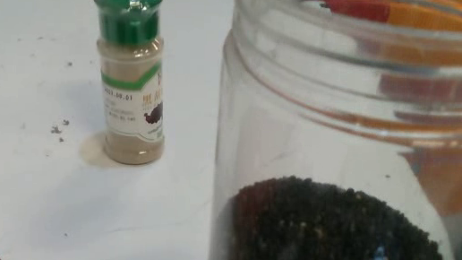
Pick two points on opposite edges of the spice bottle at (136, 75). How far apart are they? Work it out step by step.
Actual size ≈ 3.4 cm
Opposite edges: (102, 76), (162, 75)
Size in pixels = √((162 − 102)² + (76 − 75)²) = 60 px
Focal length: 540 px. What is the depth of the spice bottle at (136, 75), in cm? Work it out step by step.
Distance = focal length × actual size / size in pixels = 540 × 3.4 / 60 = 30.6 cm
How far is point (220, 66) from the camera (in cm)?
44.1
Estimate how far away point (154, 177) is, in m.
0.338
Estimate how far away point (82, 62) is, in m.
0.447
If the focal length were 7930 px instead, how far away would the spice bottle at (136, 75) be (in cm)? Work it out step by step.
Distance = focal length × actual size / size in pixels = 7930 × 3.4 / 60 = 449.4 cm
